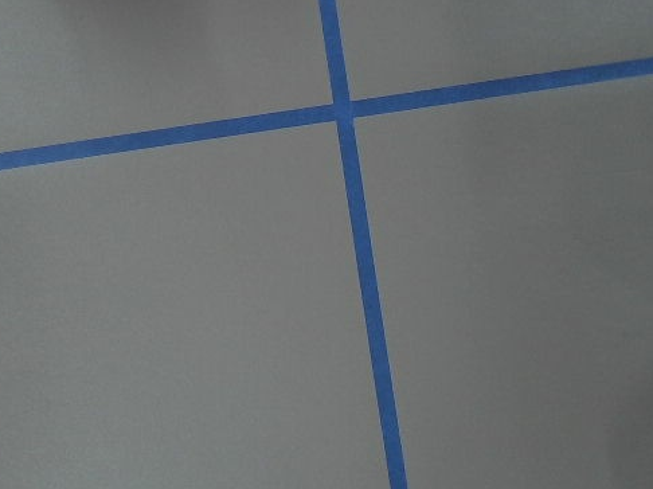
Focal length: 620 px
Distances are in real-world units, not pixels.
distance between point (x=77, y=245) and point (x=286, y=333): 134 millimetres
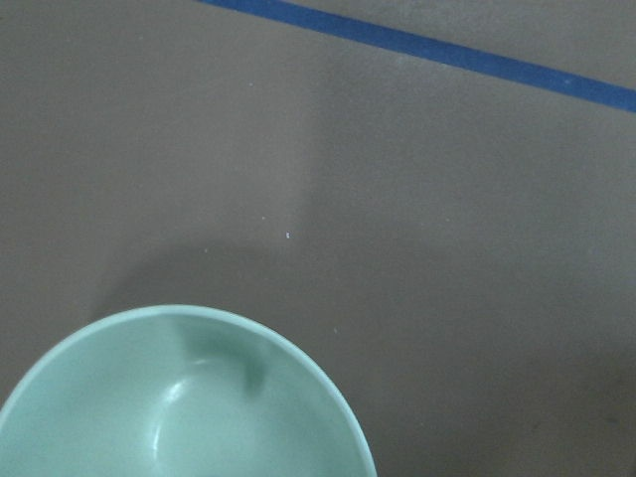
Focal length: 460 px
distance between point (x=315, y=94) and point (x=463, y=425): 160 millimetres
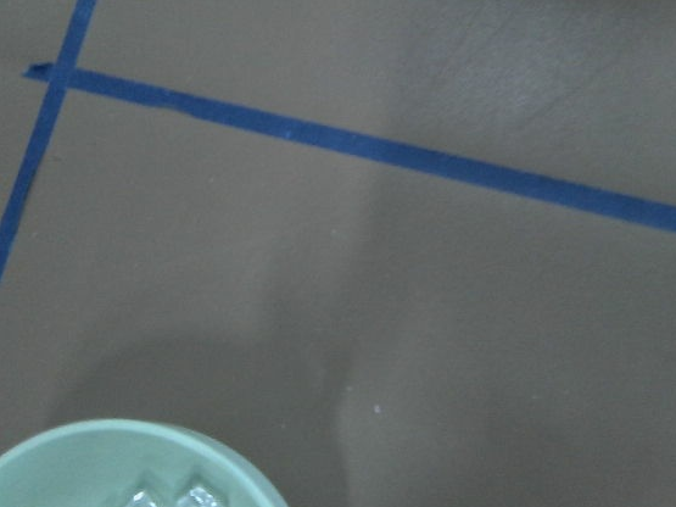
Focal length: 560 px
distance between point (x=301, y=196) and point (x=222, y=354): 73 millimetres
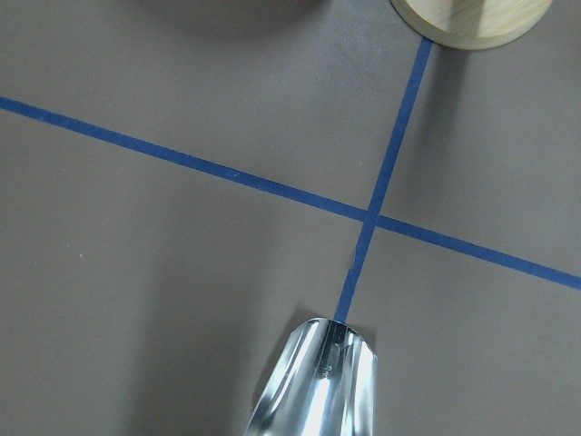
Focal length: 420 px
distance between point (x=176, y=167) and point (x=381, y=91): 182 millimetres
